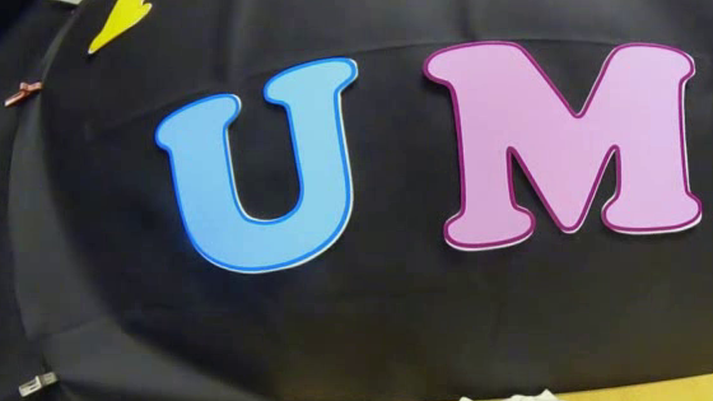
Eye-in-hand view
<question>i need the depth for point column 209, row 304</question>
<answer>68.2 centimeters</answer>
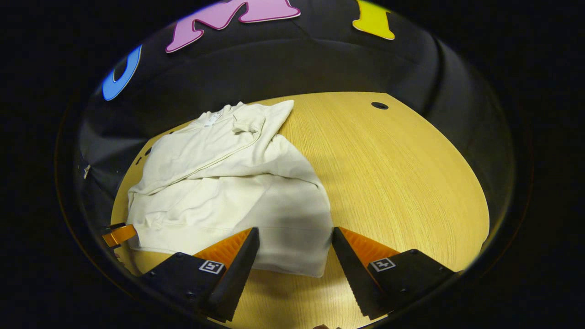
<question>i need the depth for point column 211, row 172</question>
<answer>22.6 centimeters</answer>
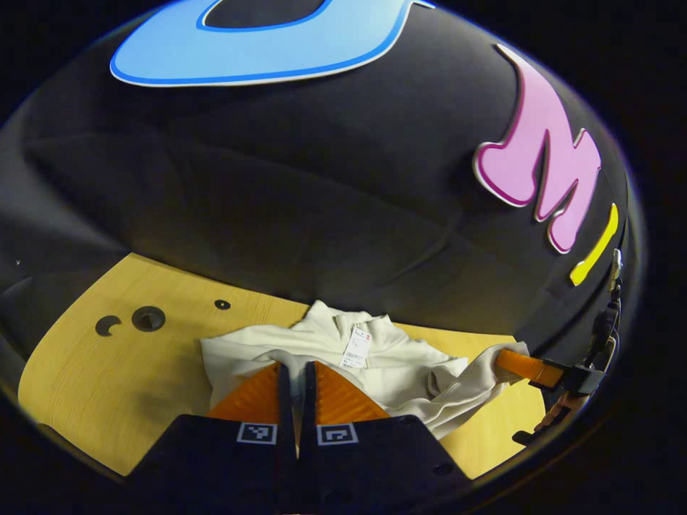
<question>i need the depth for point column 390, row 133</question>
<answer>17.6 centimeters</answer>
